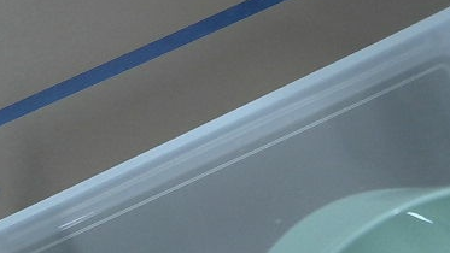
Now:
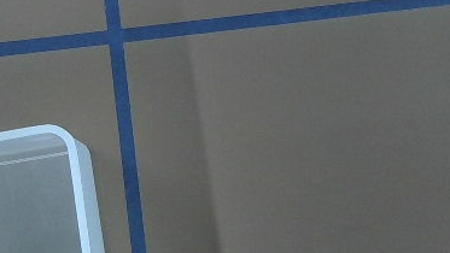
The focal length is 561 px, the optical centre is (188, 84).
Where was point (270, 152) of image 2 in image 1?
out of view
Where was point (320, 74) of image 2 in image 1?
out of view
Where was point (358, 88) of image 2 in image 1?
out of view
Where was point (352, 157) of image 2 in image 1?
out of view
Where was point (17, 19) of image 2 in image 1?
out of view
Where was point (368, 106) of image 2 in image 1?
out of view
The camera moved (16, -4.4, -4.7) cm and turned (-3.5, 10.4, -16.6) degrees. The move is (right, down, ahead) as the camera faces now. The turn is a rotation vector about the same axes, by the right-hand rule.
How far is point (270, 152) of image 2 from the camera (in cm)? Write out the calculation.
Same point in image 1: out of view, so can't triangulate
Depth by eye ≈ 39.1 cm
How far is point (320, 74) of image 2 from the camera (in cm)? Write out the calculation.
Same point in image 1: out of view, so can't triangulate
Depth by eye ≈ 39.7 cm
